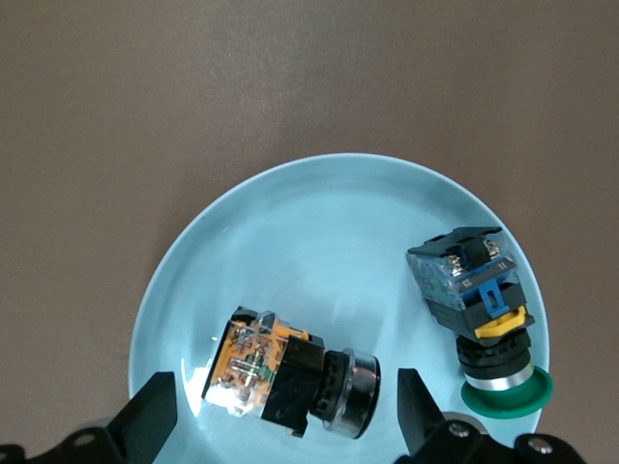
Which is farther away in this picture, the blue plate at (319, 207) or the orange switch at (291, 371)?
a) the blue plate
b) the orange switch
a)

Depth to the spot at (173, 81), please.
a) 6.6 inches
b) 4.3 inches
a)

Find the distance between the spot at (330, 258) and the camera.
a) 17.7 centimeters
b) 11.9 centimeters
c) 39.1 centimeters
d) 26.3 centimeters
a)

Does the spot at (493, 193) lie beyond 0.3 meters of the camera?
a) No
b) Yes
a)

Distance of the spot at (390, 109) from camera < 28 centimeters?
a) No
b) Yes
b)

